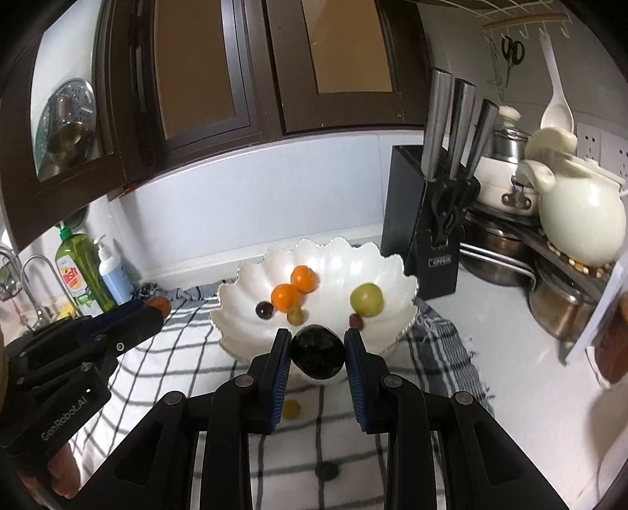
Operator: Give me the range from the camera to point 502,272.
Robot: about 341 mm
Operator: When you look at this picture and think about how far things are from the camera, which would you say is nearer, point 234,432 or point 325,86?
Robot: point 234,432
Operator: Any idea how far point 222,281 is from point 325,86?
Robot: about 461 mm
Operator: Give an estimate of the distance between point 450,151 and point 502,272.
Robot: about 252 mm
Operator: Camera distance of point 357,147?
Robot: about 407 mm
Operator: For this image, determine the depth of point 450,151.
Robot: about 228 mm
